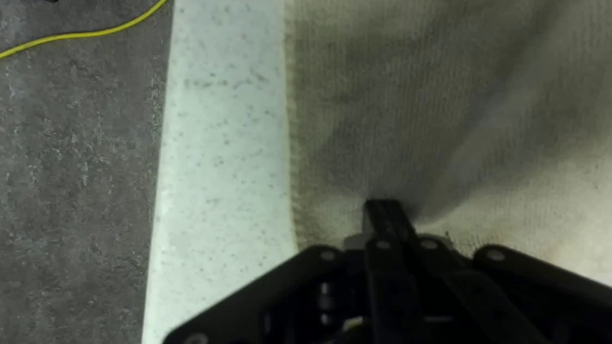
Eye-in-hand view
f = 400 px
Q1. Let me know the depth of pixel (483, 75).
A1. 5.7 in from the camera.

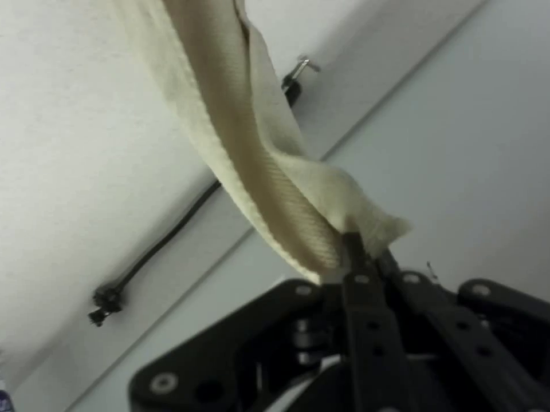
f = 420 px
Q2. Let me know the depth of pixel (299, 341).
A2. 4.8 in from the camera.

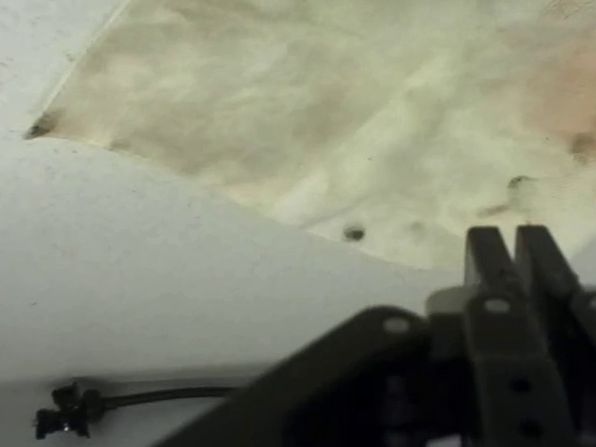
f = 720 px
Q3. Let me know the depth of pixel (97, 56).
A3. 12.9 in from the camera.

